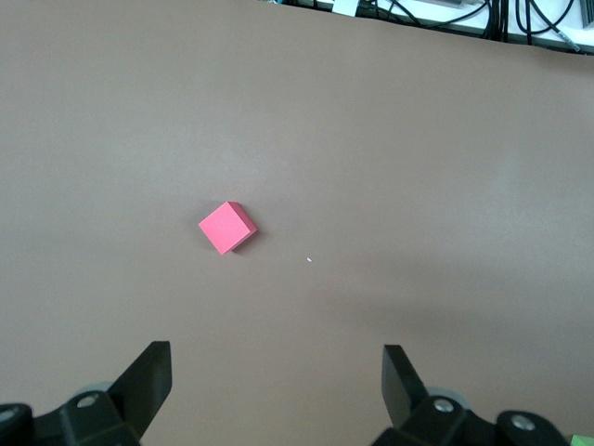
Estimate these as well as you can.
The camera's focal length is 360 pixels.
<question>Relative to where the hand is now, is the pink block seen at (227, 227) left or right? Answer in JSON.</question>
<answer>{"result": "left"}</answer>
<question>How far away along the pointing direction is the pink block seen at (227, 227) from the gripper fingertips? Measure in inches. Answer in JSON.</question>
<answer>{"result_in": 15.8}</answer>
